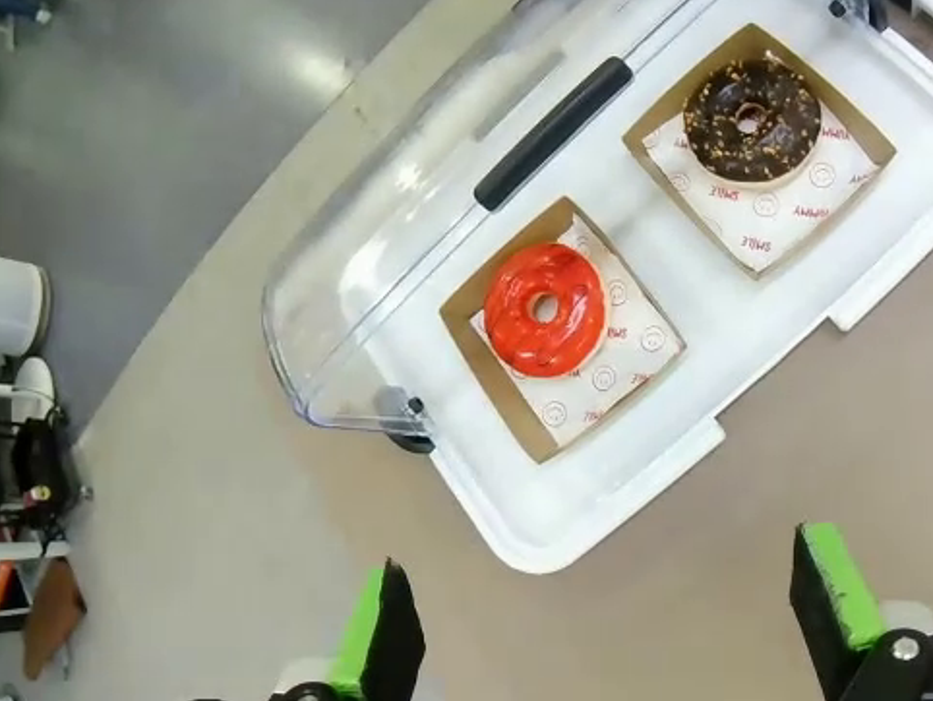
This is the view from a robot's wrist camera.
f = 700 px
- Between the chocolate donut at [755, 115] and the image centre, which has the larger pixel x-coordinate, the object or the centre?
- the object
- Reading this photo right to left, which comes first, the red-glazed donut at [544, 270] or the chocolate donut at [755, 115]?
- the chocolate donut
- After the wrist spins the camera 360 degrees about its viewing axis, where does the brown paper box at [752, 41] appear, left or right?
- right
